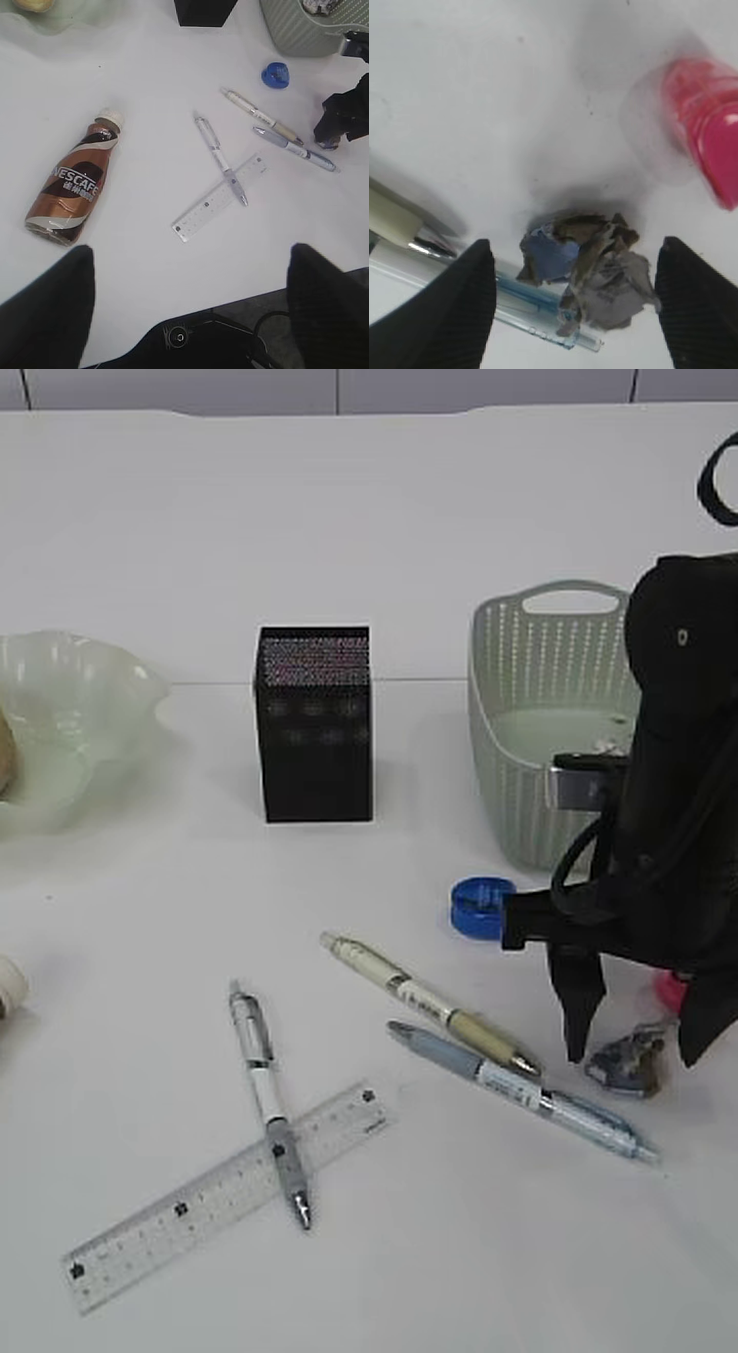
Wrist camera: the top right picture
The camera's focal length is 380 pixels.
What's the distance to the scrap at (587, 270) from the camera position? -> 0.113 meters.
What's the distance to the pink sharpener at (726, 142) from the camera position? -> 0.081 meters.
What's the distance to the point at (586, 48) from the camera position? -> 0.107 meters.
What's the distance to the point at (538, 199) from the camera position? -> 0.133 meters.
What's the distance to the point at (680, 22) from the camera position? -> 0.101 meters.
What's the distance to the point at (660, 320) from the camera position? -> 0.113 meters.
